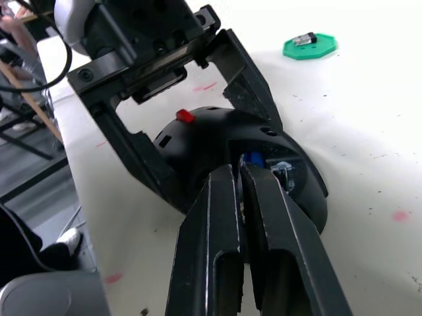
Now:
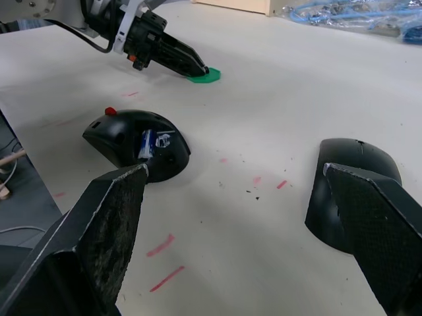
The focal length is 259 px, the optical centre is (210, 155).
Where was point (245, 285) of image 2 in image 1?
out of view
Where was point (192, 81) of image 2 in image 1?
[294, 58]
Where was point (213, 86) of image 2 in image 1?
[330, 63]
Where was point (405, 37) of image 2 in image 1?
out of view
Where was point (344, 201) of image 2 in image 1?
on the gripper
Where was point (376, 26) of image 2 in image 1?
out of view
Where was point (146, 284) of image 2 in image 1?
out of view
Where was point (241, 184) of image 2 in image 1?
out of view
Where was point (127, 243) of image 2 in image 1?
on the gripper
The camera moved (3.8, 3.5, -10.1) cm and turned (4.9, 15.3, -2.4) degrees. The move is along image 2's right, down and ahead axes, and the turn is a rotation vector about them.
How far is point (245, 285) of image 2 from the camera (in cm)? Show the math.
In image 1: out of view, so can't triangulate
Estimated depth ~ 13.7 cm
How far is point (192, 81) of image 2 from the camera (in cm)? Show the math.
In image 1: (294, 58)
Lens distortion: small
Without the rotation = (294, 58) rotated by (-4.9, -15.3, 2.4) degrees = (224, 89)
Disparity in x = 224 - 192 = 32 px
Pixels from centre = 224 - 210 = 14 px
Depth = (focal length * move right - pixels from centre * move ahead) / disparity = (259 * 3.8 - 14 * (-10.1)) / 32 = (984.2 - (-141.4)) / 32 = 1125.6 / 32 = 35.2 cm
